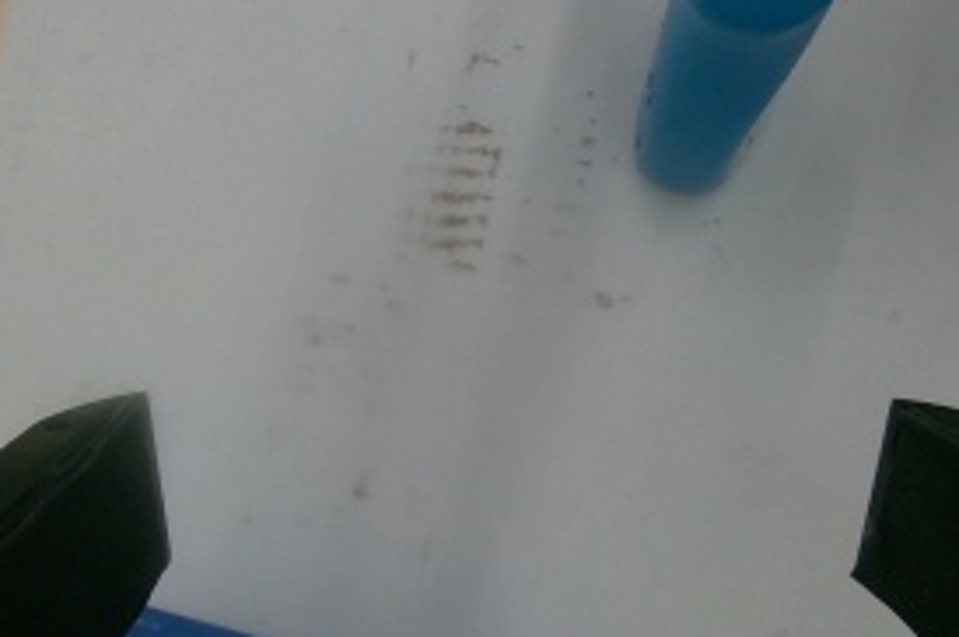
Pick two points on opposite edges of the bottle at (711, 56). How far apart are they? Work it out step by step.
True span ~ 4.2 cm
Edge pixels: (662, 25), (771, 94)
Span in pixels = sqrt((771 - 662)**2 + (94 - 25)**2) = 129 px
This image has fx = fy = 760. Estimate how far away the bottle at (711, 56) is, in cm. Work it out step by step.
Distance = focal length * true span / span in pixels = 760 * 4.2 / 129 = 24.7 cm
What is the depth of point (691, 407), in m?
0.34
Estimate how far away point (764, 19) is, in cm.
20.0
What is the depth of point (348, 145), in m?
0.37
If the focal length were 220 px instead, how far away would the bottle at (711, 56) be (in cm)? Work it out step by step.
Distance = focal length * true span / span in pixels = 220 * 4.2 / 129 = 7.2 cm
